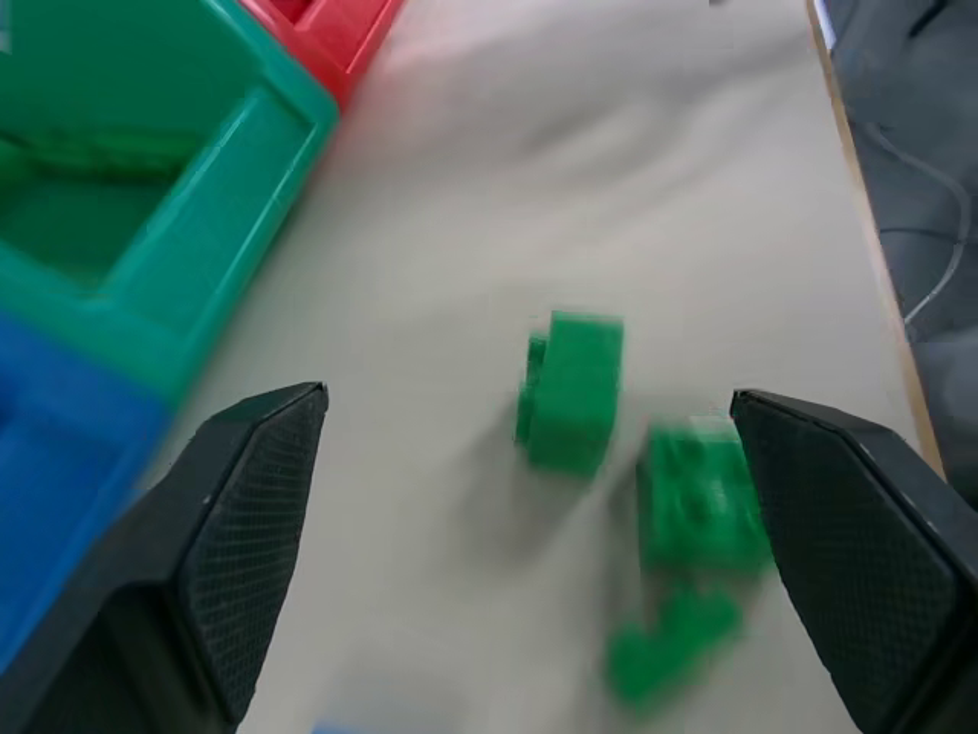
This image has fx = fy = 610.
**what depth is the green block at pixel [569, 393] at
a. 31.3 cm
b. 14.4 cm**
b

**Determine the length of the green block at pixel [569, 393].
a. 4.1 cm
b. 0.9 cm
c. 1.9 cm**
a

